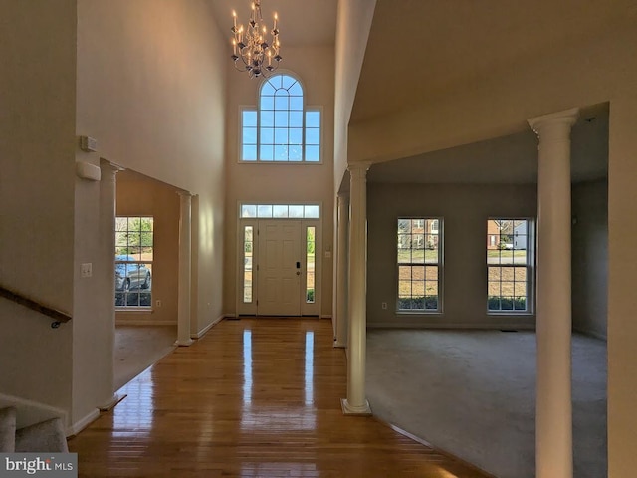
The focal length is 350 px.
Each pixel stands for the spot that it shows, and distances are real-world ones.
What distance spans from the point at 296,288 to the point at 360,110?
4.92m

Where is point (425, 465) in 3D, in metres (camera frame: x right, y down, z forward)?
(0.72, 1.53, 2.37)

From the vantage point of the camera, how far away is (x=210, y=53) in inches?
241

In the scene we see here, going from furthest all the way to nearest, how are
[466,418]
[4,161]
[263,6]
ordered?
1. [263,6]
2. [466,418]
3. [4,161]

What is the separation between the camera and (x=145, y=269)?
21.4 feet

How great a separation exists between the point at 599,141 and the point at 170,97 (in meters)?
4.87

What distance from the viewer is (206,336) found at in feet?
18.6

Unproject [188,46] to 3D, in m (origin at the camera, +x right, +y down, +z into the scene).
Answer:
(-1.89, -2.81, 5.13)

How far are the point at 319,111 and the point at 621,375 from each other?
22.4 ft

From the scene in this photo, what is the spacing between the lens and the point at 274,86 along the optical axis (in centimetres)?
741

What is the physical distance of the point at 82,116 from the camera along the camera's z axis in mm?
2816

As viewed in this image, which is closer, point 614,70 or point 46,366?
point 614,70

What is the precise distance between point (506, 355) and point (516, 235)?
8.60 ft

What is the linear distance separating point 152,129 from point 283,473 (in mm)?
3683

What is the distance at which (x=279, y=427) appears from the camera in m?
2.84

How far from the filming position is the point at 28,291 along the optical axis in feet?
8.21

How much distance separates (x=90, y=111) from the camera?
291 centimetres

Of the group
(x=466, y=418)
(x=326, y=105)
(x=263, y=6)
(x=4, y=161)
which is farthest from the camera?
(x=326, y=105)

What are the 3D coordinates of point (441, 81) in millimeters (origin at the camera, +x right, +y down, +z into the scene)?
(768, -985, 2197)

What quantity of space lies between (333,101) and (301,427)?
243 inches

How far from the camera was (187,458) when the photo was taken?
2.44 m

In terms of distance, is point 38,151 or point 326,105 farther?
point 326,105

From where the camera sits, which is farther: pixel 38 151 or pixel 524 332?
pixel 524 332
